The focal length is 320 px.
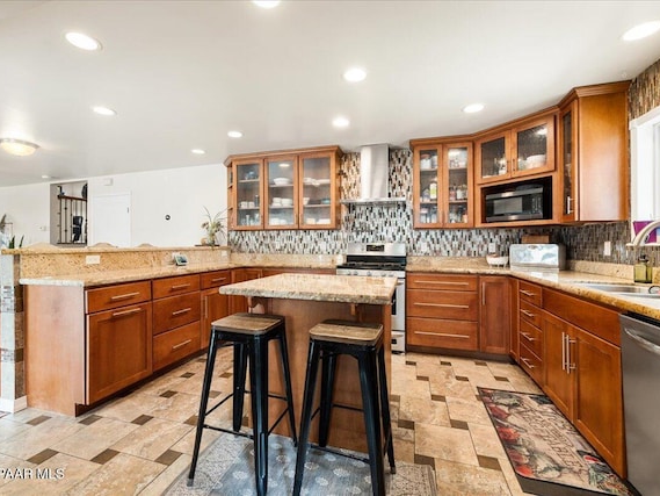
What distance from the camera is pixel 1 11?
136 cm

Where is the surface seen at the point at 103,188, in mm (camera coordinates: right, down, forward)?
(-3882, -1016, 5298)

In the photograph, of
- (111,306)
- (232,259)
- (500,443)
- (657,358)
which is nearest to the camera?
(657,358)

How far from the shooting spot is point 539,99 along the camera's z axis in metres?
2.63

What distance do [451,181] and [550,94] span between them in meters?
1.22

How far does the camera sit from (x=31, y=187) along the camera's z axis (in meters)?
6.00

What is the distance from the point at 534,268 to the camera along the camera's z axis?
9.90 feet

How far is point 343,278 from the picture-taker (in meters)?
2.15

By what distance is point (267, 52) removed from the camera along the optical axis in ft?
6.37

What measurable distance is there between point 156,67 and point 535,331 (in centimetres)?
335

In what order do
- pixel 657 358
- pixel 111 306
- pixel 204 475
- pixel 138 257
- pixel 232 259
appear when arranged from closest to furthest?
pixel 657 358 < pixel 204 475 < pixel 111 306 < pixel 138 257 < pixel 232 259

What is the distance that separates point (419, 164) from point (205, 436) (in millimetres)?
3276

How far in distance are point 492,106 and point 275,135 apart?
210 centimetres

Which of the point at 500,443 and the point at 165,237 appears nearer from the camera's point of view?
the point at 500,443

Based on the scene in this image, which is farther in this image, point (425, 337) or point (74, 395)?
point (425, 337)

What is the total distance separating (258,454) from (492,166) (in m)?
3.32

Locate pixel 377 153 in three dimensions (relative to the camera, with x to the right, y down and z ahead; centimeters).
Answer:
(56, -112, 378)

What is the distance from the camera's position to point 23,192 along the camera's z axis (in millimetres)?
6052

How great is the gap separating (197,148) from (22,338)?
263cm

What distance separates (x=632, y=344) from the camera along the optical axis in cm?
142

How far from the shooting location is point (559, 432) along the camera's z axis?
1.95m

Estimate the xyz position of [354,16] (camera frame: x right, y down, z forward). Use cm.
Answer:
(12, -120, 165)

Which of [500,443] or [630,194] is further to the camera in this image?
[630,194]
